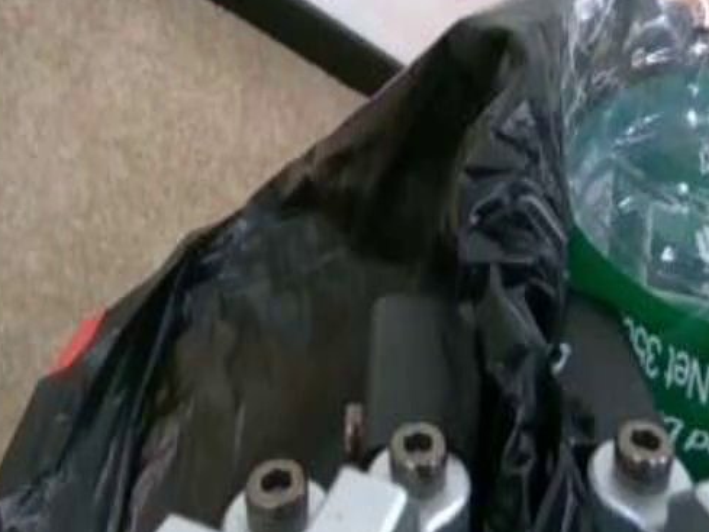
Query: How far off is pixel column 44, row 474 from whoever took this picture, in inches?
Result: 5.2 in.
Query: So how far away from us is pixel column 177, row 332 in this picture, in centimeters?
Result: 14.5 cm.
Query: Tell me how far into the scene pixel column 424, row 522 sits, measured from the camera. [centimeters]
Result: 9.0 cm.
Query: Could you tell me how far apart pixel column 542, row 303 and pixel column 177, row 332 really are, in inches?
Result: 2.9 in.
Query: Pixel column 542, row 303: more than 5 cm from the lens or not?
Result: Yep.
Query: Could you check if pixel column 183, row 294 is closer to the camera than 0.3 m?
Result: Yep.
